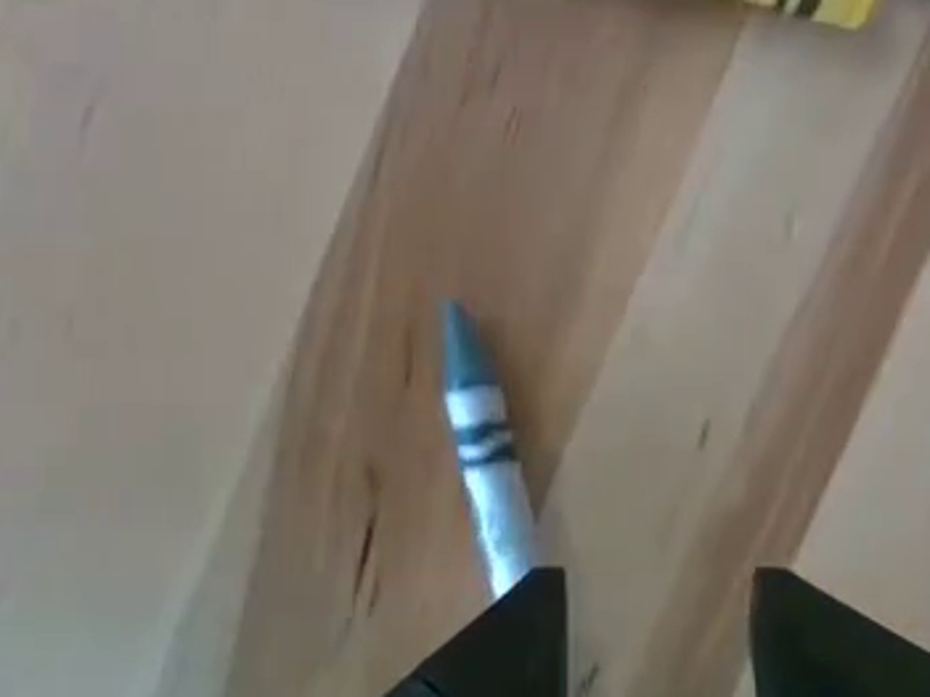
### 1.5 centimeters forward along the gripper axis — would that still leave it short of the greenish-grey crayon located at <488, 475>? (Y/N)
Y

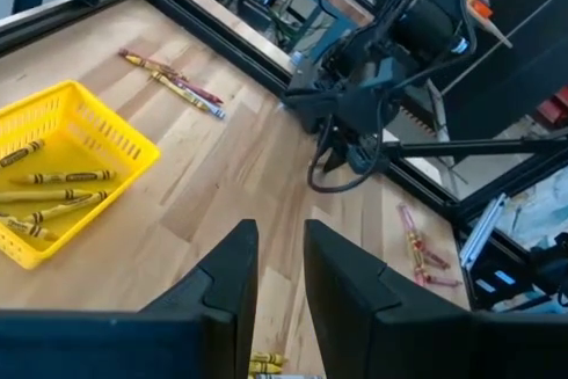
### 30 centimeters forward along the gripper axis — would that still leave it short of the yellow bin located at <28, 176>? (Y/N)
N

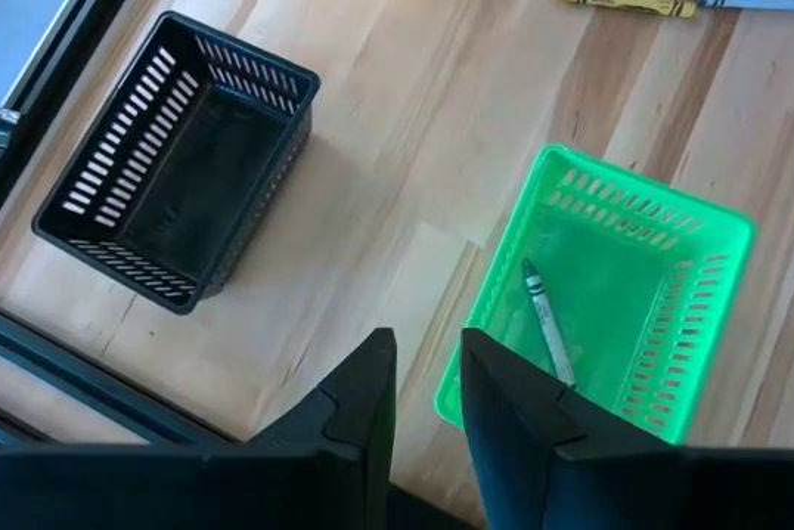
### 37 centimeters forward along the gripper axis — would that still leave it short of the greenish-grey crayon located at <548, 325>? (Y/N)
N

